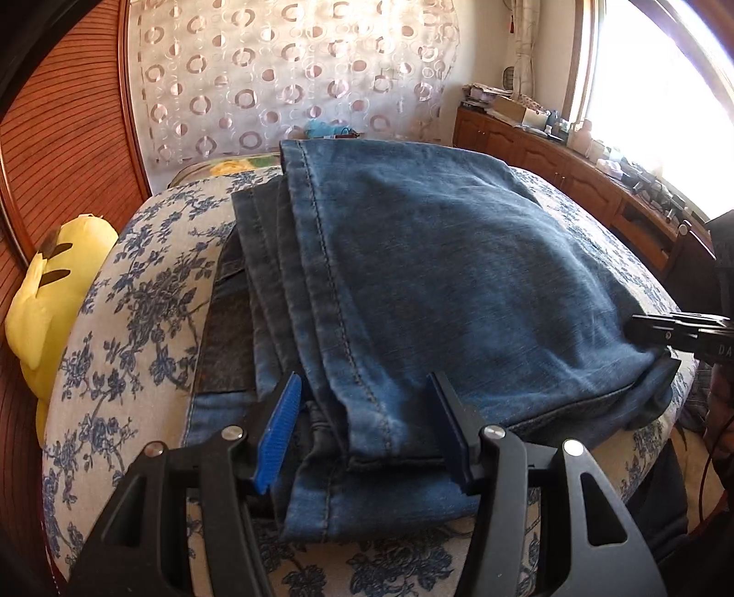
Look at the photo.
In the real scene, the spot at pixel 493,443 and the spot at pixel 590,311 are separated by 12.1 cm, point to point.
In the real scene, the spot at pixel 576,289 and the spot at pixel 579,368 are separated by 5.3 cm, point to point.
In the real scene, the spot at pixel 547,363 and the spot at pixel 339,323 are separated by 10.1 cm, point to point.
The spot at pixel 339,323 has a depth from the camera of 12.1 cm.
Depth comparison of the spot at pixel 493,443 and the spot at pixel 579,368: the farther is the spot at pixel 579,368.
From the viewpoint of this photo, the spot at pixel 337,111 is 164.0 cm away.
